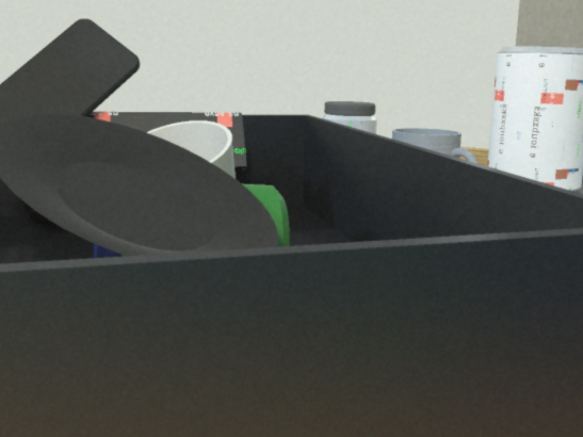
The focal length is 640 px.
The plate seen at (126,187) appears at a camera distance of 38 cm.
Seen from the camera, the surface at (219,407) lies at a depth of 22 cm.
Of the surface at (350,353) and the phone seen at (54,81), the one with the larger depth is the phone seen at (54,81).
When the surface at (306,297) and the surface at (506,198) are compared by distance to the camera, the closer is the surface at (306,297).
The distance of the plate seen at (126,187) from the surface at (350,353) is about 20 cm.
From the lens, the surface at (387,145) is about 56 cm away.
